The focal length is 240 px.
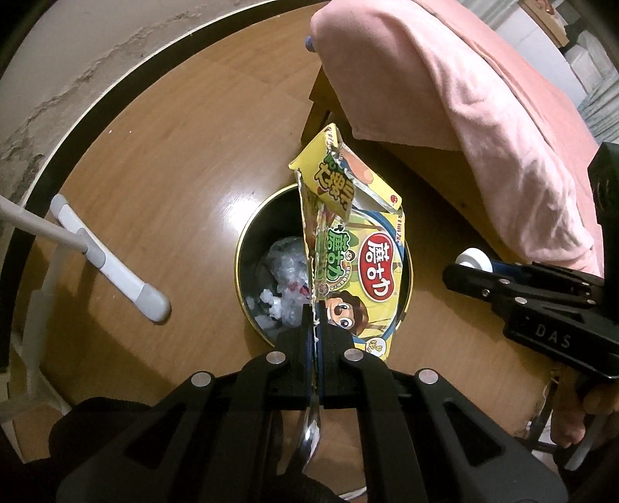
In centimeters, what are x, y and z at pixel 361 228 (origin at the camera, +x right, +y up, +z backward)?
(3.4, 1.5, -15.2)

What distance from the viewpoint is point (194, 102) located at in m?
0.555

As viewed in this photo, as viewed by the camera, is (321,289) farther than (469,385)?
No

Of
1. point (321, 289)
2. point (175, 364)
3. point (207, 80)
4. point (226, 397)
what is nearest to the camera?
point (226, 397)

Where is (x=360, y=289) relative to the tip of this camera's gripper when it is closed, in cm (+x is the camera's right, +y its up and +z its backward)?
(3.4, 1.0, -2.5)

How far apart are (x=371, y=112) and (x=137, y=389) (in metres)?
0.759

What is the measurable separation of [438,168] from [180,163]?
2.020 ft

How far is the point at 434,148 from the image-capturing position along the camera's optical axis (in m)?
0.395

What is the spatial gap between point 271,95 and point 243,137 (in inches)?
7.65

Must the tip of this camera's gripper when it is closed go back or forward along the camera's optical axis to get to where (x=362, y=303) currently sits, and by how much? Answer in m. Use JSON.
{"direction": "forward", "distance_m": 0.026}

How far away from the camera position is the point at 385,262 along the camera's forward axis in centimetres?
15.9

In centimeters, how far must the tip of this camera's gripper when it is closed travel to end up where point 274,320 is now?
33.5

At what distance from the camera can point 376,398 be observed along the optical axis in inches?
2.27

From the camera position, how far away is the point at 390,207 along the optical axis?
15.4 cm

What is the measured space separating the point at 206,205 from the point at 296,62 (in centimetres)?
65.5

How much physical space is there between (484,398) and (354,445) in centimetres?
60.4

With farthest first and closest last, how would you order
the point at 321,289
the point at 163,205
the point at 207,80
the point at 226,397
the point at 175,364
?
the point at 207,80 > the point at 163,205 > the point at 175,364 > the point at 321,289 > the point at 226,397

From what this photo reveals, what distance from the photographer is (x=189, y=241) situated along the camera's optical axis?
493 mm

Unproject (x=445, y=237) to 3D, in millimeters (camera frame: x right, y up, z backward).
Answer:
(442, 48, -692)

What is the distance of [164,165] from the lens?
504 millimetres

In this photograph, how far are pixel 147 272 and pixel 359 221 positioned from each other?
50.9 cm

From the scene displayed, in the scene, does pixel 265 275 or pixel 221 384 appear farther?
pixel 265 275

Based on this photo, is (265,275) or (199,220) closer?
(265,275)

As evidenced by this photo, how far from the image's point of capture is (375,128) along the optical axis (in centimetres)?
34.6

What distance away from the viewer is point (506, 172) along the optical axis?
0.877 ft

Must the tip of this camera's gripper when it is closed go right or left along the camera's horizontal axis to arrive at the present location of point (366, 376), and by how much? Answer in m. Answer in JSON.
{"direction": "right", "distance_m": 0.018}

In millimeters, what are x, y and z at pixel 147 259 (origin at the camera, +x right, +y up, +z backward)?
(-375, -17, -459)
